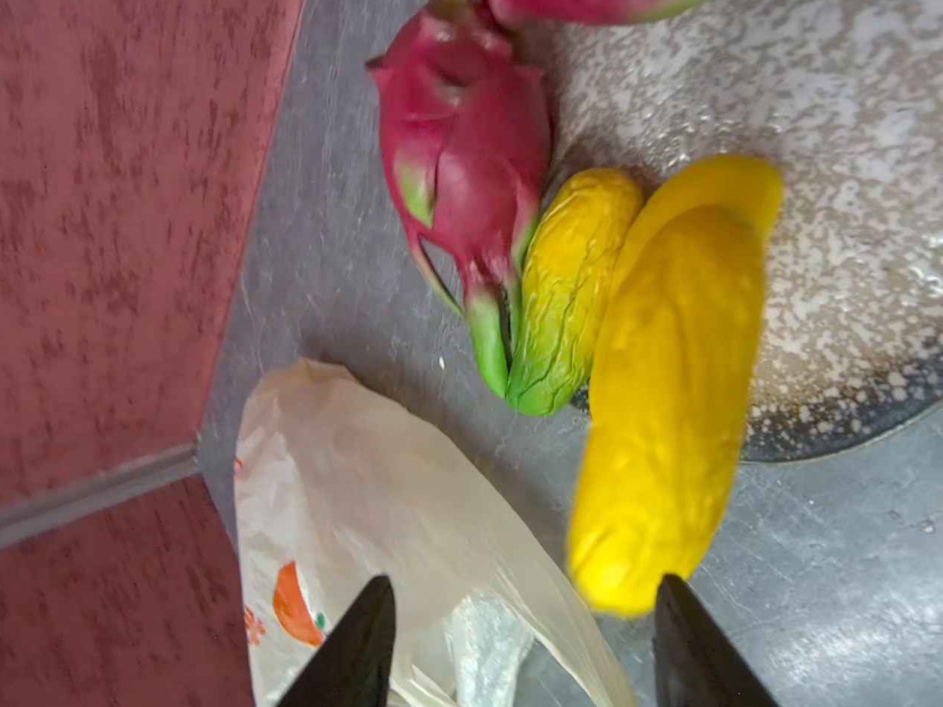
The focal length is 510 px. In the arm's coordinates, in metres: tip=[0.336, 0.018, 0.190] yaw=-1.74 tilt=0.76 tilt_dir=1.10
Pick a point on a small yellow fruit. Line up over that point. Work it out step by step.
Small yellow fruit: pixel (577, 242)
Where the gripper would land: (786, 376)
Offset right in the image ≈ -0.080 m
Offset up in the image ≈ 0.050 m
Image right, in the arm's axes = (cos(yaw), sin(yaw)) = (cos(-1.74), sin(-1.74)) = (-0.168, -0.986)
Image up, in the arm's axes = (-sin(yaw), cos(yaw)) = (0.986, -0.168)
Move = offset right × image right + offset up × image up = -0.080 × (-0.168, -0.986) + 0.050 × (0.986, -0.168) = (0.063, 0.070) m
Goal = tip + move = (0.336, 0.018) + (0.063, 0.070) = (0.399, 0.088) m
Distance to move = √(0.063² + 0.070²) = 0.094 m
Lined up before moving (within 0.02 m)? 0.094 ≥ 0.02, so no
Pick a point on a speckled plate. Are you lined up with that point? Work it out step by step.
Speckled plate: pixel (941, 64)
Where the gripper would land: (786, 376)
Offset right in the image ≈ 0.033 m
Offset up in the image ≈ 0.111 m
Image right, in the arm's axes = (cos(yaw), sin(yaw)) = (cos(-1.74), sin(-1.74)) = (-0.168, -0.986)
Image up, in the arm's axes = (-sin(yaw), cos(yaw)) = (0.986, -0.168)
Move = offset right × image right + offset up × image up = 0.033 × (-0.168, -0.986) + 0.111 × (0.986, -0.168) = (0.104, -0.051) m
Goal = tip + move = (0.336, 0.018) + (0.104, -0.051) = (0.440, -0.033) m
Distance to move = √(0.104² + (-0.051)²) = 0.116 m
Lined up (within 0.02 m)? 0.116 ≥ 0.02, so no
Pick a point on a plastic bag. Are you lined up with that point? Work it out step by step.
Plastic bag: pixel (362, 497)
Where the gripper would land: (786, 376)
Offset right in the image ≈ -0.216 m
Offset up in the image ≈ -0.110 m
Image right, in the arm's axes = (cos(yaw), sin(yaw)) = (cos(-1.74), sin(-1.74)) = (-0.168, -0.986)
Image up, in the arm's axes = (-sin(yaw), cos(yaw)) = (0.986, -0.168)
Move = offset right × image right + offset up × image up = -0.216 × (-0.168, -0.986) + (-0.110) × (0.986, -0.168) = (-0.072, 0.231) m
Goal = tip + move = (0.336, 0.018) + (-0.072, 0.231) = (0.264, 0.249) m
Distance to move = √((-0.072)² + 0.231²) = 0.242 m
Lined up (within 0.02 m)? 0.242 ≥ 0.02, so no
